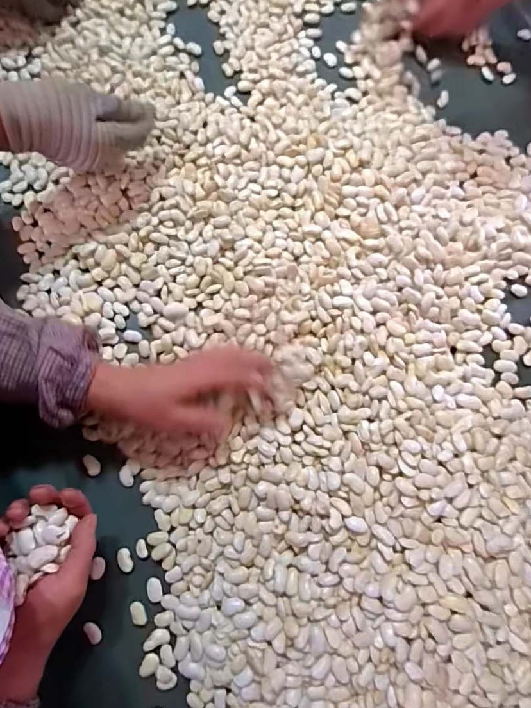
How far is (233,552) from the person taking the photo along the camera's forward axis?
0.40m

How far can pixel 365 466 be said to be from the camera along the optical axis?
0.42 meters

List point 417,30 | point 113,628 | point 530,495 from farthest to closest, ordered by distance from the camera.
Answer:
point 417,30, point 530,495, point 113,628

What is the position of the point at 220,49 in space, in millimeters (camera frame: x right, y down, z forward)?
(-64, -388, 592)

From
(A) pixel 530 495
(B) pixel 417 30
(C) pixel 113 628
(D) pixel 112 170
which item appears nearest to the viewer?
(C) pixel 113 628

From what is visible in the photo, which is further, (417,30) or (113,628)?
(417,30)

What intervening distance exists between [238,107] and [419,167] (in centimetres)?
22.8

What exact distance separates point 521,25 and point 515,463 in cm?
57.2

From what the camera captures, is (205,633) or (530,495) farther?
(530,495)

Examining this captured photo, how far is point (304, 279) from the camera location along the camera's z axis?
0.48m

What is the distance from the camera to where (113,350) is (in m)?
0.45

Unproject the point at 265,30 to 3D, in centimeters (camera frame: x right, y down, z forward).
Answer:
(-0.7, -41.2, 59.9)

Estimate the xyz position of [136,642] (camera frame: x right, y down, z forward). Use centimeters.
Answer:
(-11.8, 26.3, 36.7)

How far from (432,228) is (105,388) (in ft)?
1.25

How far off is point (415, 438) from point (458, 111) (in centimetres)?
43.9

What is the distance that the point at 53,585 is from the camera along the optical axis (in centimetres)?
30.2

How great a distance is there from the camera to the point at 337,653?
1.222 feet

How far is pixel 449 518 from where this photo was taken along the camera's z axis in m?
0.41

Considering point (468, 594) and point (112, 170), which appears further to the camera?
point (112, 170)

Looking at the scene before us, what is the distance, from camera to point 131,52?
22.12 inches

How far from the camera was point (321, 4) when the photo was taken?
0.63m

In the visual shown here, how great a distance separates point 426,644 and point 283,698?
131mm

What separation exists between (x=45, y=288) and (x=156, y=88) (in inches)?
11.23
